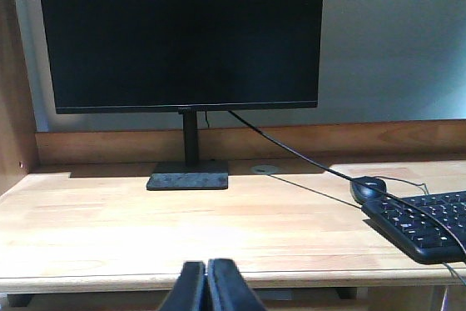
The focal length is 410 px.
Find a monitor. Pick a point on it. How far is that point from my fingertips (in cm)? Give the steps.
Where the fingertips would meet: at (210, 288), depth: about 12.0 cm
Monitor: at (184, 54), depth: about 85.5 cm
Ahead = object depth - fingertip depth = 85.5 - 12.0 = 73.5 cm
Right of the fingertips: about -5.4 cm
Down from the fingertips: about -30.1 cm
Straight-line distance = sqrt(ahead^2 + right^2 + down^2) = sqrt(73.5^2 + (-5.4)^2 + (-30.1)^2) = 79.6 cm
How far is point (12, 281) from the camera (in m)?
0.564
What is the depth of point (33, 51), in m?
1.006
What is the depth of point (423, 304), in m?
0.617
